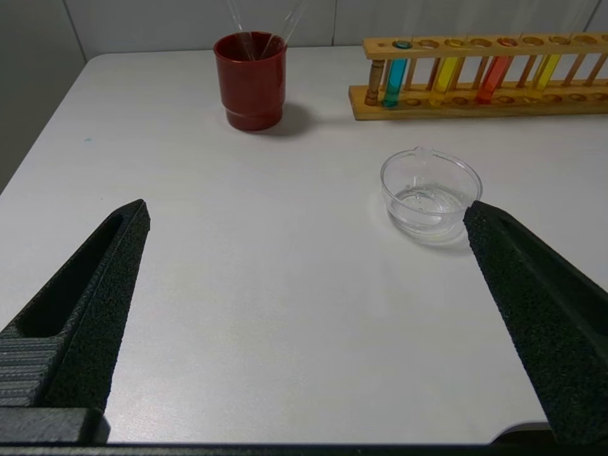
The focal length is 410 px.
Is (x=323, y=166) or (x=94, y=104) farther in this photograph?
(x=94, y=104)

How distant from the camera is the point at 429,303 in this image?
1.092ft

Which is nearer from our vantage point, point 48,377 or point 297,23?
point 48,377

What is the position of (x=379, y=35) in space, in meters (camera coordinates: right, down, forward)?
(0.118, -0.307, 0.656)

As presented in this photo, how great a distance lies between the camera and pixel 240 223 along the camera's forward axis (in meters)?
0.38

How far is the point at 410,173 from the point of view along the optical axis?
1.390 ft

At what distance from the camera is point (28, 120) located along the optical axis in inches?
28.80

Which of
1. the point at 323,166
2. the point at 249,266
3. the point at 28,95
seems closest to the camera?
the point at 249,266

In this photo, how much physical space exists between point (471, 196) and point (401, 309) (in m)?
0.14

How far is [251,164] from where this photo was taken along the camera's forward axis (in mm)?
439

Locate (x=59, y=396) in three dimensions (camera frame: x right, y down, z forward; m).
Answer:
(-0.043, 0.030, 0.069)

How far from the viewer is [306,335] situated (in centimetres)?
30.9

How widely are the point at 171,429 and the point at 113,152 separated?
315 mm

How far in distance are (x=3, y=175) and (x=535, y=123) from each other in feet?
3.23

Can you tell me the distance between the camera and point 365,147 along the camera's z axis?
467 mm

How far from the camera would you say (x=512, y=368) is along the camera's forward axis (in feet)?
0.98

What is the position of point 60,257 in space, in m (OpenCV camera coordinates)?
(-0.217, 0.026, 0.347)

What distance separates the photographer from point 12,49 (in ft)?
2.06

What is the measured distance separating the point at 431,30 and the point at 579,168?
335mm

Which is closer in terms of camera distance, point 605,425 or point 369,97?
point 605,425

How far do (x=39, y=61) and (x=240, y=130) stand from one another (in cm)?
43.5

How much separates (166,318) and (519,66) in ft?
1.92

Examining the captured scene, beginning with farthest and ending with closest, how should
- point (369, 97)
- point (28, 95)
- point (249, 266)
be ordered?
1. point (28, 95)
2. point (369, 97)
3. point (249, 266)
